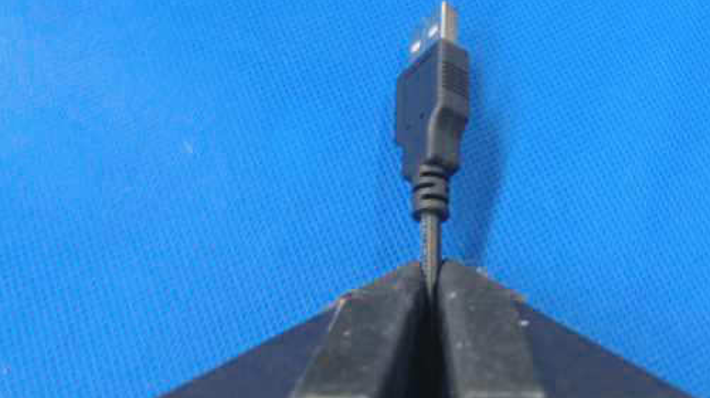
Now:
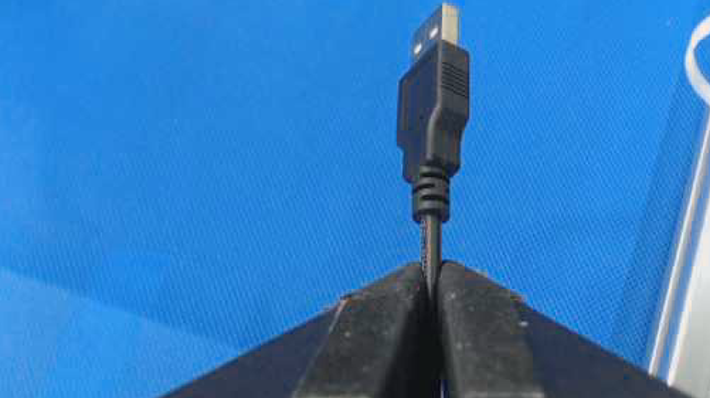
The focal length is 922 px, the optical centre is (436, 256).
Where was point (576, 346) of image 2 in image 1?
on the gripper
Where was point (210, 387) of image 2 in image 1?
on the gripper
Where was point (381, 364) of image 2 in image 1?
on the gripper
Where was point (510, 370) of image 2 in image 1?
on the gripper
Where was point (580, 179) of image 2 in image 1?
out of view
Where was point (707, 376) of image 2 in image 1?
out of view
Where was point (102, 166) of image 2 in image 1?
out of view
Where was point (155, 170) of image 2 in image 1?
out of view
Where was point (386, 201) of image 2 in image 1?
out of view
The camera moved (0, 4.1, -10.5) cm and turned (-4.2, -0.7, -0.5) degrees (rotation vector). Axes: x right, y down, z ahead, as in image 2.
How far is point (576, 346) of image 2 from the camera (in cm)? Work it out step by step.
Same point in image 1: it moves with the camera, so can't triangulate
Depth ~ 10.9 cm
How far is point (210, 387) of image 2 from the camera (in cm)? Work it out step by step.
Same point in image 1: it moves with the camera, so can't triangulate
Depth ~ 9.8 cm
